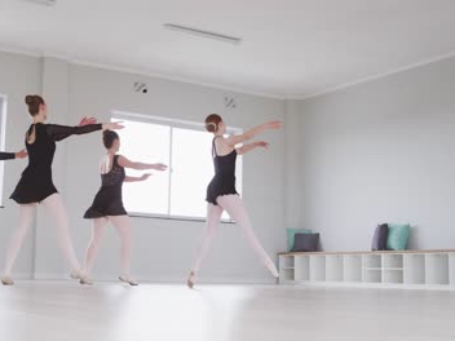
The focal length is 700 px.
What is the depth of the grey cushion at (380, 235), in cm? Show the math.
Endpoints: (381, 223), (379, 250)
True size ~ 37.9 cm
Size in pixels = sqrt((381 - 379)**2 + (250 - 223)**2) = 27 px
Distance = focal length * true size / size in pixels = 700 * 37.9 / 27 = 982.6 cm
